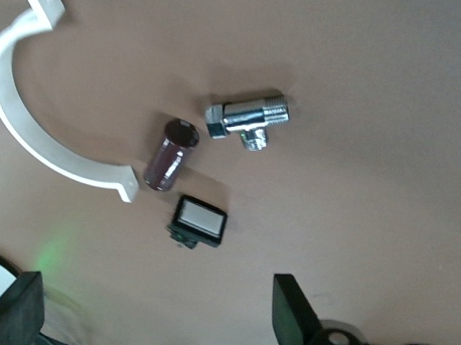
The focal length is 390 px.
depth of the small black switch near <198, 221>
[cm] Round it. I'd estimate 36 cm.
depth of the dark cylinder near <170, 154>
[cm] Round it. I'd estimate 31 cm.
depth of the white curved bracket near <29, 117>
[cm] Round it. I'd estimate 35 cm.
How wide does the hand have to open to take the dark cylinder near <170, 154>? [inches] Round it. About 1 in, judging by the image.
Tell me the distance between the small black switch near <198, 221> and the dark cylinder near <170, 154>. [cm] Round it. They're about 9 cm apart.
